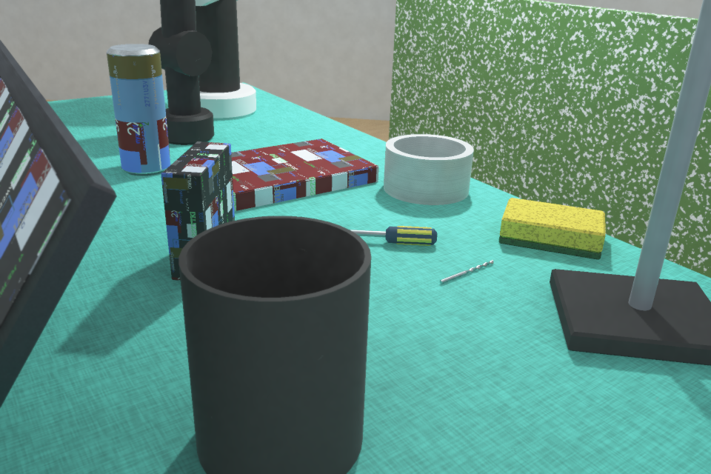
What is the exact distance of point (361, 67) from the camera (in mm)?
3971

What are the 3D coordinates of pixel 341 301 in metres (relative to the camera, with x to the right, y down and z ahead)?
(-0.006, 0.027, 0.269)

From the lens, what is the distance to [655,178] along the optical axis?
921mm

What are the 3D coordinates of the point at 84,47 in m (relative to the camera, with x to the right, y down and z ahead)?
(-1.762, -1.232, 4.131)

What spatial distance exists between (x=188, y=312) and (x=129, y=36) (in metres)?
4.239

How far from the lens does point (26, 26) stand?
4118 millimetres

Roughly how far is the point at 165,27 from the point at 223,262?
534 mm

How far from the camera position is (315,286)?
0.344 meters

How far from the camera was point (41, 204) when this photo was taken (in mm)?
202

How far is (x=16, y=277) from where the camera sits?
19.3 centimetres

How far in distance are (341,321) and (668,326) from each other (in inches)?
10.33

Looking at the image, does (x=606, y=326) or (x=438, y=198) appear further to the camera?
(x=438, y=198)

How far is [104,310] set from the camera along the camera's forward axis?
44.7cm

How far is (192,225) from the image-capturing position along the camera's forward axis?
46.8 cm

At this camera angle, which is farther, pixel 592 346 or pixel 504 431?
pixel 592 346

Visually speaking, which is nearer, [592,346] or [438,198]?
[592,346]

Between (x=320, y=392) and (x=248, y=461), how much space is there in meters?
0.049
